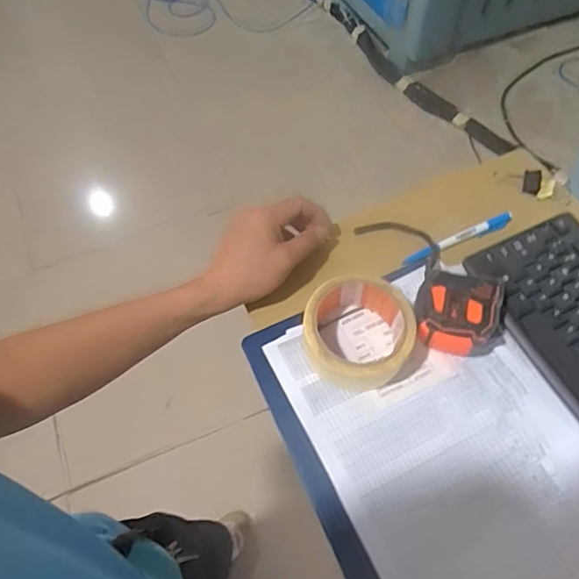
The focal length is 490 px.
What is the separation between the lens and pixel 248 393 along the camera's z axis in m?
1.554

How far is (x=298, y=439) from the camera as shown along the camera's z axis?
1.512 feet

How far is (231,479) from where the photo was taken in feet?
5.051

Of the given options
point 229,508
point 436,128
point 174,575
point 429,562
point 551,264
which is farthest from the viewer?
point 436,128

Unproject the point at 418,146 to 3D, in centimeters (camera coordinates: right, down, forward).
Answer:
(62.7, -69.4, 238.5)

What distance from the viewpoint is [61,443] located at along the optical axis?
1495mm

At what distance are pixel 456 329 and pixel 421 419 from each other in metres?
0.086

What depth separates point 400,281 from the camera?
20.61 inches

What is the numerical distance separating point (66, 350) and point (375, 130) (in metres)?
2.419

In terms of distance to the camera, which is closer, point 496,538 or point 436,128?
point 496,538

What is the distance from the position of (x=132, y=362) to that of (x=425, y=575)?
0.314 meters

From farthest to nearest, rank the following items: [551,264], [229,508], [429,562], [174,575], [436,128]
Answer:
1. [436,128]
2. [229,508]
3. [174,575]
4. [551,264]
5. [429,562]

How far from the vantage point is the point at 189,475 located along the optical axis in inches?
60.91

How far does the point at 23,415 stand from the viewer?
0.445m

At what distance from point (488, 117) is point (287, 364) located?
6.715 feet

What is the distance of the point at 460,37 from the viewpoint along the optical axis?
2.209 m

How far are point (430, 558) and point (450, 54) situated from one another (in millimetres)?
2421

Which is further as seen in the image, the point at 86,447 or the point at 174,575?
the point at 86,447

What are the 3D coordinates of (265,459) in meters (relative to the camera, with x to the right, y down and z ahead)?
(-0.077, 0.524, 1.554)

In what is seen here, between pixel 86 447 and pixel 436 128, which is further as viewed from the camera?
pixel 436 128

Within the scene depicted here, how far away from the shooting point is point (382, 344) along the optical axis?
48.7cm

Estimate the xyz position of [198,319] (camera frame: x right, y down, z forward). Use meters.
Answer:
(-0.090, 0.030, 0.488)

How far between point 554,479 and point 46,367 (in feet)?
1.466
